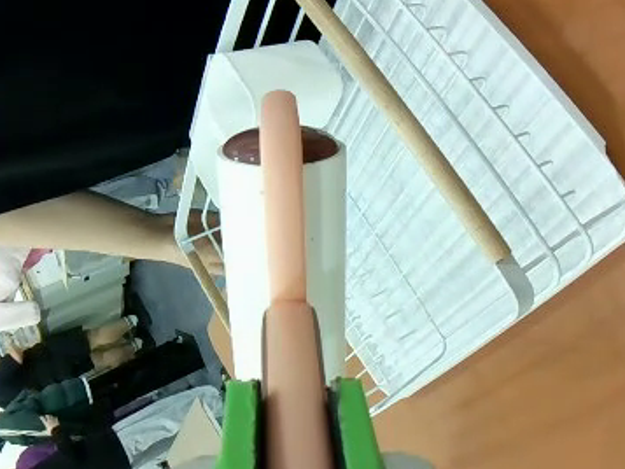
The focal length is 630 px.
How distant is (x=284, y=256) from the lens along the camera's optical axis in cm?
17.6

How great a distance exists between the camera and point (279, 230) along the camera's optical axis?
17.5 cm

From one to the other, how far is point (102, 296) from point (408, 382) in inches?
153.59

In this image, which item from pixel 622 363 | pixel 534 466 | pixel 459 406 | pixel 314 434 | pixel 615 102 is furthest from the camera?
pixel 459 406

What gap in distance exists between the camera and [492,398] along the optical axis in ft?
1.938

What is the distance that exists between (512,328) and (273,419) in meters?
0.444

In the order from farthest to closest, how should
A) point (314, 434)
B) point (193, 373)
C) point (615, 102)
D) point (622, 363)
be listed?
point (193, 373)
point (622, 363)
point (615, 102)
point (314, 434)

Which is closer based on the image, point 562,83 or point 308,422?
point 308,422

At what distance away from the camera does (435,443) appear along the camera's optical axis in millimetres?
707

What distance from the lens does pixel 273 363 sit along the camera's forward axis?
0.509 ft

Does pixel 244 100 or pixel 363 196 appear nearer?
pixel 244 100

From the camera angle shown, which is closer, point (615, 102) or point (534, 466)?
point (615, 102)

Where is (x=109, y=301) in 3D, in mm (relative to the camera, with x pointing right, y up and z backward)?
(-1440, -471, -4342)

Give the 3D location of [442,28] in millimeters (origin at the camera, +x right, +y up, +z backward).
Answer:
(101, 162, -475)

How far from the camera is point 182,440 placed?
2444mm

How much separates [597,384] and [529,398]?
0.087 meters

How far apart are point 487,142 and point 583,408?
0.239 metres

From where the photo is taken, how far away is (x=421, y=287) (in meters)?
0.627

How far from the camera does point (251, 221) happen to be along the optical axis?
0.652 feet

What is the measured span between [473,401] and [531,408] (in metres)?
0.080

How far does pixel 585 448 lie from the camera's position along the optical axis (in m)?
0.505

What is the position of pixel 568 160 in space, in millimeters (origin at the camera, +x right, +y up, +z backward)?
(180, 54, -423)

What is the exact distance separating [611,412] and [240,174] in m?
0.414
